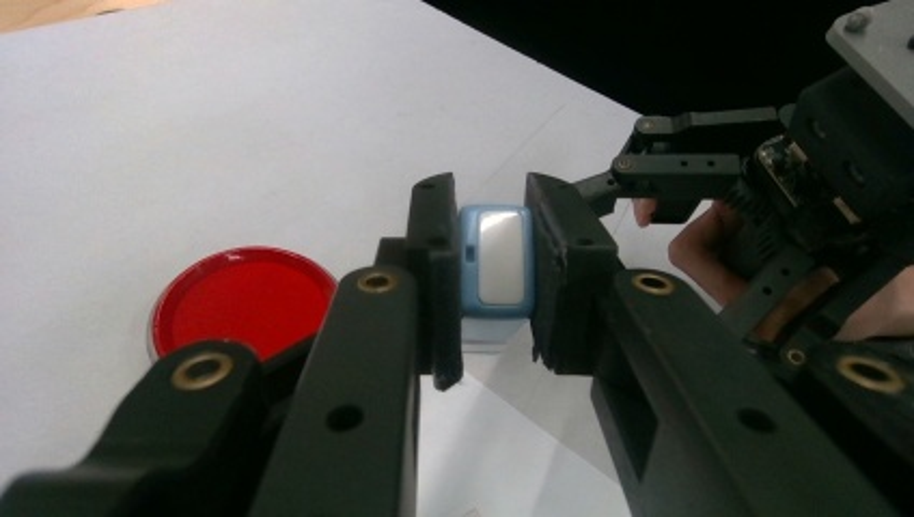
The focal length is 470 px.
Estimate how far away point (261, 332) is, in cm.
19.5
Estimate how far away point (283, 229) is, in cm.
24.9
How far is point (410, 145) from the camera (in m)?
0.328
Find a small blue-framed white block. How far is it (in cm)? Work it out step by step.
Pixel: (496, 225)
Endpoints: (496, 205), (498, 317)
Apparent size = sqrt((498 - 496)^2 + (317 - 205)^2) = 112 px
Real size: about 2.6 cm
Distance from the camera = focal length * real size / apparent size = 470 * 2.6 / 112 = 10.9 cm
